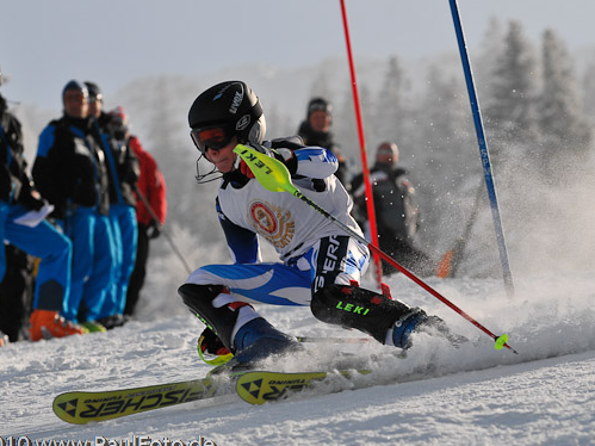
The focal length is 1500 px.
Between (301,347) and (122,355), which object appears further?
(122,355)

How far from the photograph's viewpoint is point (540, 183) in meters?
14.2

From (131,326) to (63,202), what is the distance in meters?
1.80

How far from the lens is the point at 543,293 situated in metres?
9.46

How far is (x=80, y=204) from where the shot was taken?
15409mm

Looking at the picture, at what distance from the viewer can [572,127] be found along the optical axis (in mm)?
61768

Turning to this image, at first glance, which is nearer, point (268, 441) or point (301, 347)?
point (268, 441)

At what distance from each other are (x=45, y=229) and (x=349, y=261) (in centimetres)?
739

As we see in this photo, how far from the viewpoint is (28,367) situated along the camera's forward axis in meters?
9.76

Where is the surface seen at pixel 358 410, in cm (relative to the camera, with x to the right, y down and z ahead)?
(20, 63, 504)

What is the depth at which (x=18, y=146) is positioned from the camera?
46.7ft

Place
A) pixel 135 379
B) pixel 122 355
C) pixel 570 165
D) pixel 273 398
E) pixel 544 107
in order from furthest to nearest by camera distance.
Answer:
pixel 544 107, pixel 570 165, pixel 122 355, pixel 135 379, pixel 273 398

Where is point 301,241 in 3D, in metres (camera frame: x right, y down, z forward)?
(0.02, 0.09, 7.53)

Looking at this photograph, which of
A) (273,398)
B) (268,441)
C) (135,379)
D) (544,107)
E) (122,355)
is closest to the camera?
(268,441)

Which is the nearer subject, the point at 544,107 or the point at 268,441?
the point at 268,441

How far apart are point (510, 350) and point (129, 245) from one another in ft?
37.6

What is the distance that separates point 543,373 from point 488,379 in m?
0.21

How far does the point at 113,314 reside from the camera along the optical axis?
16872mm

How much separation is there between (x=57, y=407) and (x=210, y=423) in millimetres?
792

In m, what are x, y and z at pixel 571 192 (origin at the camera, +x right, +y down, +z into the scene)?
(2.44, -0.27, 13.37)

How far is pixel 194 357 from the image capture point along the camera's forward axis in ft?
31.7

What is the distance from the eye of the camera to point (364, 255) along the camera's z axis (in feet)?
24.8

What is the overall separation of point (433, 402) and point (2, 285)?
1243cm
